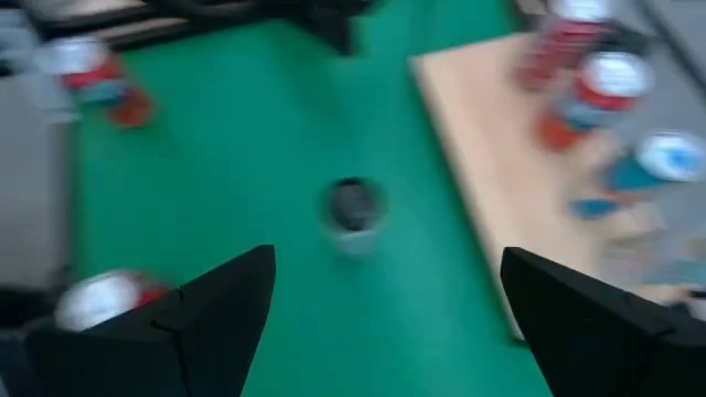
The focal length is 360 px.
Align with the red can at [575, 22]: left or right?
right
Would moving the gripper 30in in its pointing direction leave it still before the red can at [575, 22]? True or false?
False
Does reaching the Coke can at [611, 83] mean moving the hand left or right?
right
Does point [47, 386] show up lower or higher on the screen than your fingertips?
Lower
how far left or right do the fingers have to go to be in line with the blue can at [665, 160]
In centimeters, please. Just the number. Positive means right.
27
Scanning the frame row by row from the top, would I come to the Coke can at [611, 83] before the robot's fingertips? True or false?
True
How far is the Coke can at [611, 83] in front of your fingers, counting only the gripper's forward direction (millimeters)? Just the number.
271
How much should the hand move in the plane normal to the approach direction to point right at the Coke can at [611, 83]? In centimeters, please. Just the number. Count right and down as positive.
24, -4
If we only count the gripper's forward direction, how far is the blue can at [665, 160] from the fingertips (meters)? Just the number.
0.22
